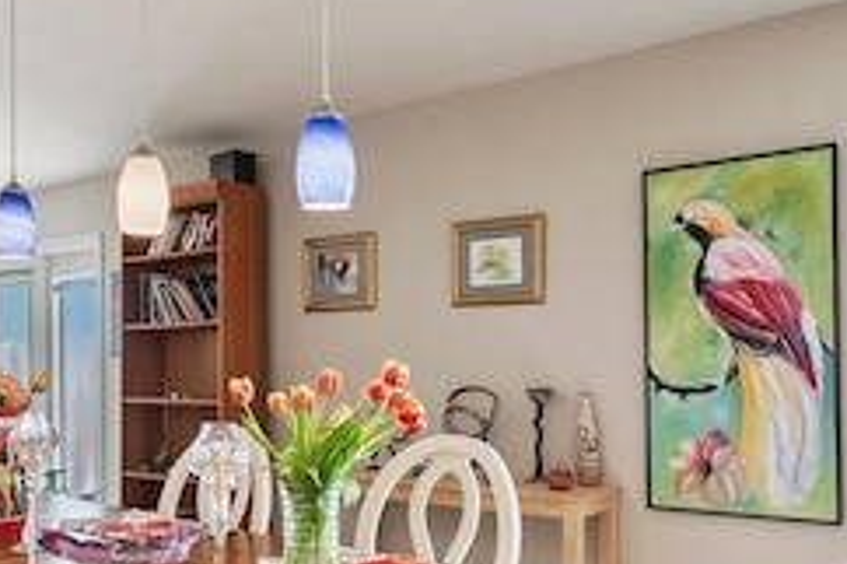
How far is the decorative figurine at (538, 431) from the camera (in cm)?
337.7
